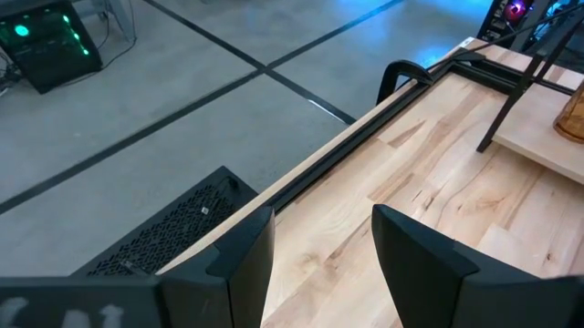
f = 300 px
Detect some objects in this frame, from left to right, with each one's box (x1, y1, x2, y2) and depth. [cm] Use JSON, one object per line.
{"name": "black perforated metal box", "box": [73, 167, 257, 276], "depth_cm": 73.6}
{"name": "wooden shelf", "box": [493, 84, 584, 184], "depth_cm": 48.0}

